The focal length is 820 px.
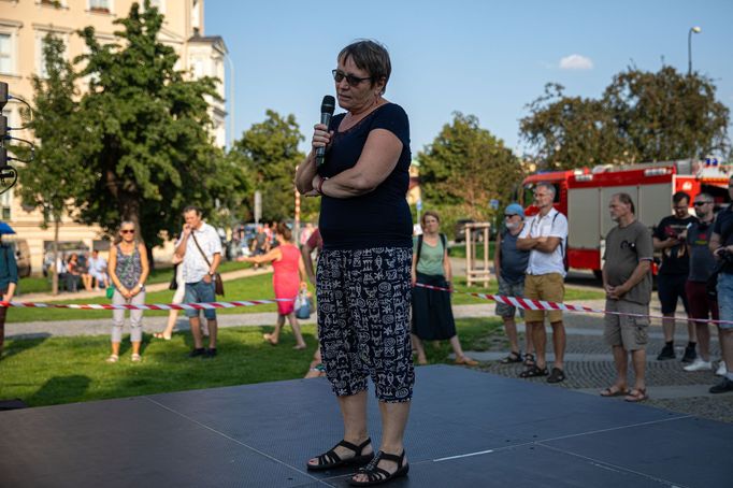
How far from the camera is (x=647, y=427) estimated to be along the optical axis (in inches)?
195

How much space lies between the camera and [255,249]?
1419 inches

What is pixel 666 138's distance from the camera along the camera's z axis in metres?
32.2

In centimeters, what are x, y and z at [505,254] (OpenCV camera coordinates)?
(163, 12, 953)

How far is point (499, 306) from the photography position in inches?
385

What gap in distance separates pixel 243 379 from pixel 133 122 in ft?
70.0

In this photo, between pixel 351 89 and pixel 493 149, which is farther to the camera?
pixel 493 149

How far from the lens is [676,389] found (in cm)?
794

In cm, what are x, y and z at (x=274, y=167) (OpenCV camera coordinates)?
(-670, -560, 5944)

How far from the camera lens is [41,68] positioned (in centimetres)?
4197

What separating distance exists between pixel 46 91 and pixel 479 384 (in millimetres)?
23872

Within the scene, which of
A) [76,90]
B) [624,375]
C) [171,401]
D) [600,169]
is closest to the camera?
[171,401]

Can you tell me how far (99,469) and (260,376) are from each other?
5.09m

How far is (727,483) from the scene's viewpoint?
384 centimetres

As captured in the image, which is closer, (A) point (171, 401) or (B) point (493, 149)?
(A) point (171, 401)

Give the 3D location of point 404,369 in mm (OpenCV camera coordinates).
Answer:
(183, 599, 3902)

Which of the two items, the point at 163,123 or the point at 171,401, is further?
the point at 163,123

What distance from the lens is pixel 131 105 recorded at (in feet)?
91.8

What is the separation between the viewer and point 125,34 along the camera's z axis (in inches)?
1128

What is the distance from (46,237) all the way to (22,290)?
55.2 feet

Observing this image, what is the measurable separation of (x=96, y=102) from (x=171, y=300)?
38.2 feet

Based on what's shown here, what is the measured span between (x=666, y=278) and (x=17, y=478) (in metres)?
8.04

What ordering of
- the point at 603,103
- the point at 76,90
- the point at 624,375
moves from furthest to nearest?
the point at 603,103 > the point at 76,90 > the point at 624,375
